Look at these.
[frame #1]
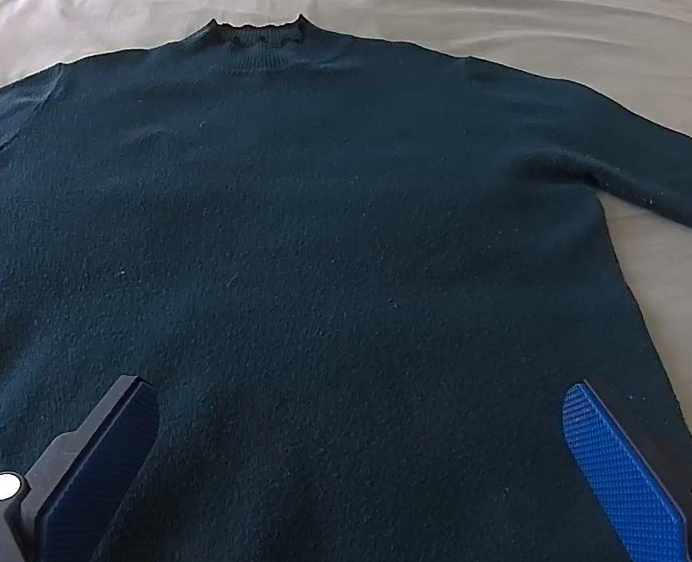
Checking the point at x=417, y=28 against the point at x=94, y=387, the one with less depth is the point at x=94, y=387.
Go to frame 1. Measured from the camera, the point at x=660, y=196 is 29.7 cm away.
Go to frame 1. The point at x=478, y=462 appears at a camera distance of 19.1 cm.
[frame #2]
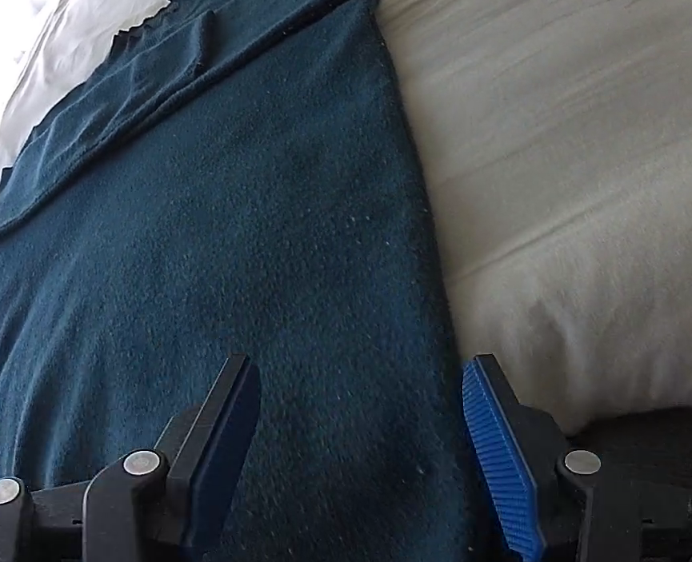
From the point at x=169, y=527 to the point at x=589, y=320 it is 13.7 cm.
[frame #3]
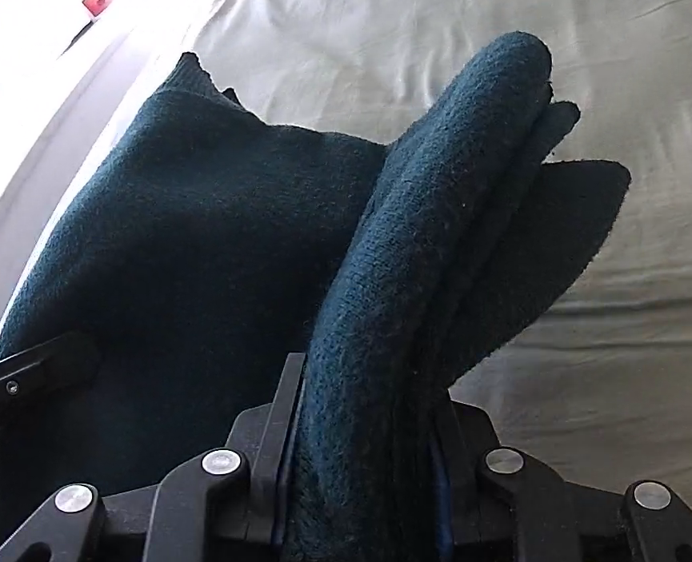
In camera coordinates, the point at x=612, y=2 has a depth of 28.0 cm.
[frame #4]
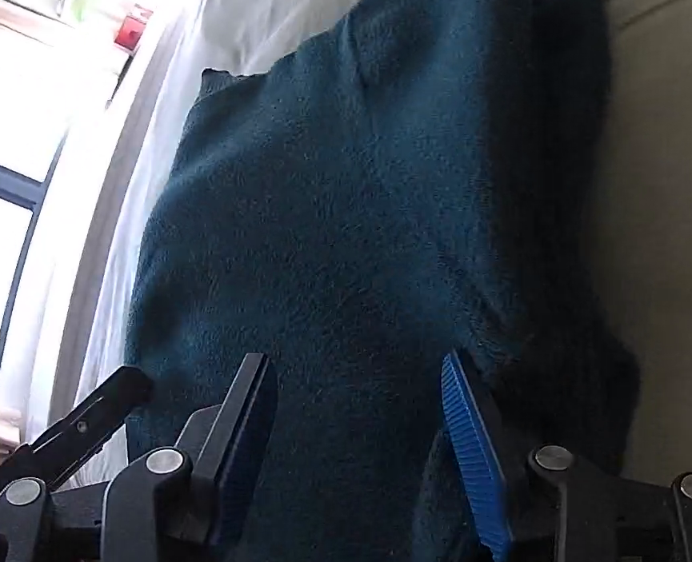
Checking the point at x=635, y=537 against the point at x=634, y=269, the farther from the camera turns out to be the point at x=634, y=269.
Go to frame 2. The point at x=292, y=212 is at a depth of 23.6 cm.
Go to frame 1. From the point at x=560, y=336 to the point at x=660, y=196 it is 15.8 cm.
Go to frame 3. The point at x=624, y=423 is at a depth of 17.1 cm.
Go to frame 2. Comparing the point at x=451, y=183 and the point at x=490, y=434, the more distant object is the point at x=451, y=183.
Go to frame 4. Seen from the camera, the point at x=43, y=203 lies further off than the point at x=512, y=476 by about 183.2 cm.
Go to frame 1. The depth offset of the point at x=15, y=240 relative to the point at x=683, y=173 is -7.2 cm.
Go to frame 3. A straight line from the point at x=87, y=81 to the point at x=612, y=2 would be 136.1 cm long.
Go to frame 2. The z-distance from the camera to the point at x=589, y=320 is 14.9 cm.
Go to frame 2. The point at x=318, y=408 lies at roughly 18.4 cm from the camera.
